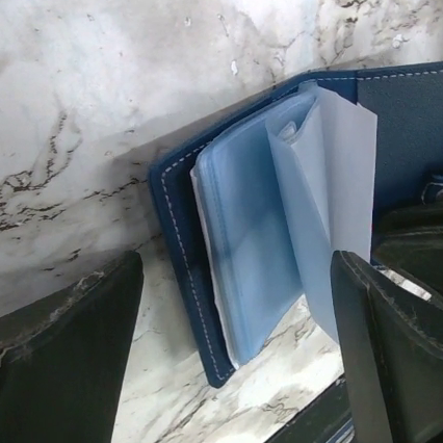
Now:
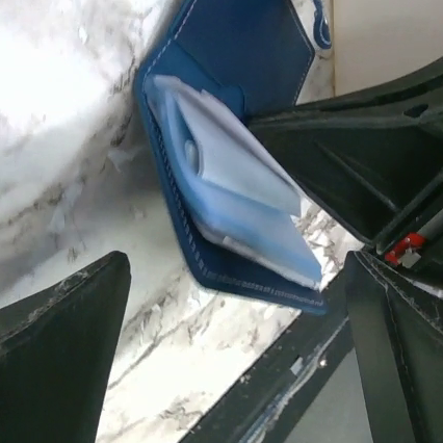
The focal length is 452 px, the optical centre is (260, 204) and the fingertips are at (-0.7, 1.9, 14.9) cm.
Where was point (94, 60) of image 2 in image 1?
[240, 90]
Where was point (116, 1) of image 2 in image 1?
[265, 35]
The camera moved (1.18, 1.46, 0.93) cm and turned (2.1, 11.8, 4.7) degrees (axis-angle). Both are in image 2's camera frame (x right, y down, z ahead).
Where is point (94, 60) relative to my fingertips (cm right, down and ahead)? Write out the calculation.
Same point in image 1: (240, 90)
Lens distortion: small
With the camera's turn undone = (240, 90) rotated by (-2.1, -11.8, -4.7) degrees = (136, 110)
Parallax in y = 110 - 60 = 50 px
Pixels from centre = 110 - 204 = -94 px
Depth = (focal length * move down - pixels from centre * move ahead) / parallax = (452 * 1.46 - (-94) * 0.93) / 50 = (659.92 - (-87.42)) / 50 = 747.34 / 50 = 14.9 cm
Right of the camera = (x - centre x) * depth / focal length = (94 - 260) * 14.9 / 452 = -5.5 cm
Down from the camera = (y - centre y) * depth / focal length = (60 - 204) * 14.9 / 452 = -4.7 cm
From the fingertips = (right, down, depth) - fingertips = (-5.5, -4.7, 14.9) - (-0.7, 1.9, 14.9) = (-4.8, -6.6, 0.0) cm
Would closing now pinch that exact spot? no
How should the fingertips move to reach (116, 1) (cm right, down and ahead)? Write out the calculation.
Same point in image 1: (265, 35)
Lens distortion: small
With the camera's turn undone = (265, 35) rotated by (-2.1, -11.8, -4.7) degrees = (158, 54)
Parallax in y = 54 - 1 = 53 px
Pixels from centre = 54 - 204 = -150 px
Depth = (focal length * move down - pixels from centre * move ahead) / parallax = (452 * 1.46 - (-150) * 0.93) / 53 = (659.92 - (-139.5)) / 53 = 799.42 / 53 = 15.1 cm
Right of the camera = (x - centre x) * depth / focal length = (116 - 260) * 15.1 / 452 = -4.8 cm
Down from the camera = (y - centre y) * depth / focal length = (1 - 204) * 15.1 / 452 = -6.8 cm
From the fingertips = (right, down, depth) - fingertips = (-4.8, -6.8, 15.1) - (-0.7, 1.9, 14.9) = (-4.1, -8.7, 0.2) cm
Would closing now pinch that exact spot? no
